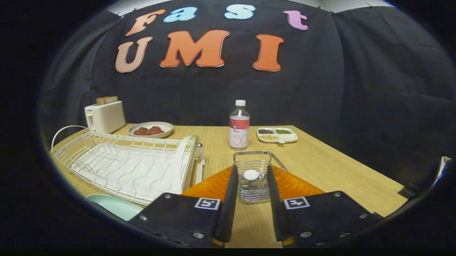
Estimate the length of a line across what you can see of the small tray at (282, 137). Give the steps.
Actual span ≈ 15.6 cm
Opposite edges: (256, 134), (297, 135)
Span in pixels = √((297 − 256)² + (135 − 134)²) = 41 px
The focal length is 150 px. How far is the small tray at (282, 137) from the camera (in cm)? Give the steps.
Distance = focal length × actual span ÷ span in pixels = 150 × 15.6 ÷ 41 = 57.1 cm
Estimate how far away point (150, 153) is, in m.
0.35
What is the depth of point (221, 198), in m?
0.08
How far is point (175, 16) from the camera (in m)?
0.54
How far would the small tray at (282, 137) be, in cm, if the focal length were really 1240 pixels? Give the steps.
Distance = focal length × actual span ÷ span in pixels = 1240 × 15.6 ÷ 41 = 471.8 cm
